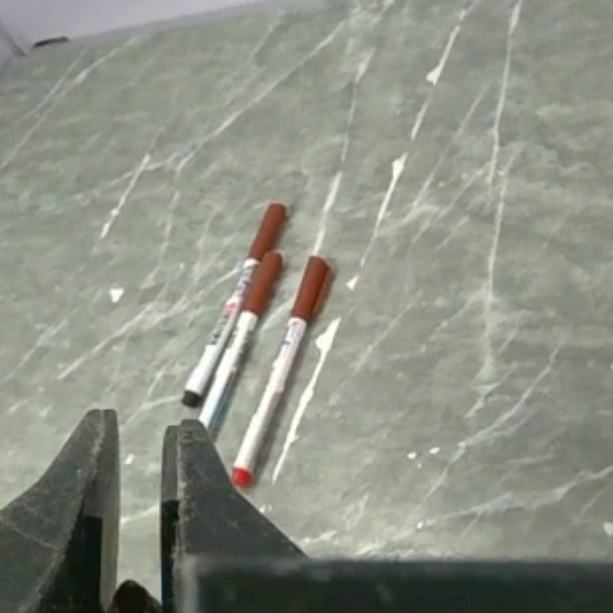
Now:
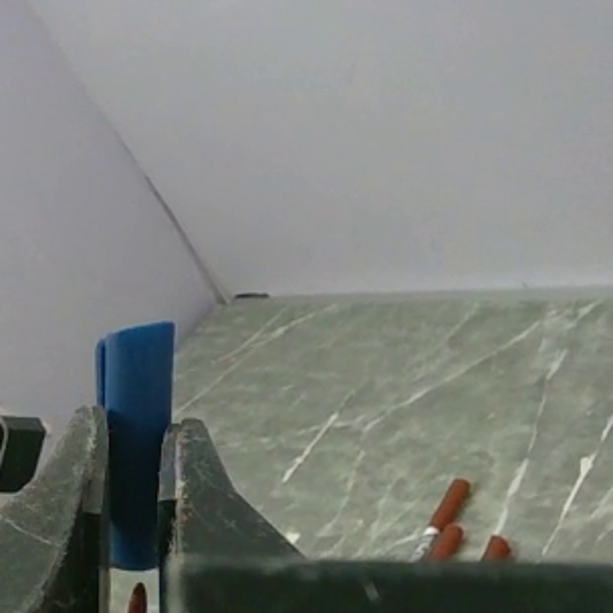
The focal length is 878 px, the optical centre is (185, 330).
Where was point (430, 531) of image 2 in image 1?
[250, 263]
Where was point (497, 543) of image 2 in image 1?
[315, 264]
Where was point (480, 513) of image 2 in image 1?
[298, 235]
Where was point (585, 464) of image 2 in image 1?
[397, 167]
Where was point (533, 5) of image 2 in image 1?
out of view
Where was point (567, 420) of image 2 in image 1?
[377, 123]
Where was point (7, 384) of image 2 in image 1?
out of view
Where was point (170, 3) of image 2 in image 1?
out of view
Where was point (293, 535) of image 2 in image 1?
[117, 292]
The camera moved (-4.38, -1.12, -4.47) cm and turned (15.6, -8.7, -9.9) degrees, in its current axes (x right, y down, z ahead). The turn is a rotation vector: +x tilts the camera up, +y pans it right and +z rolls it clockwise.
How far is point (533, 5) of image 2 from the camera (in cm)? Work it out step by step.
Same point in image 1: out of view, so can't triangulate
Depth ≈ 57.3 cm
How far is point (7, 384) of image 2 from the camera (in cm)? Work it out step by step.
Same point in image 1: out of view, so can't triangulate
Depth ≈ 87.5 cm
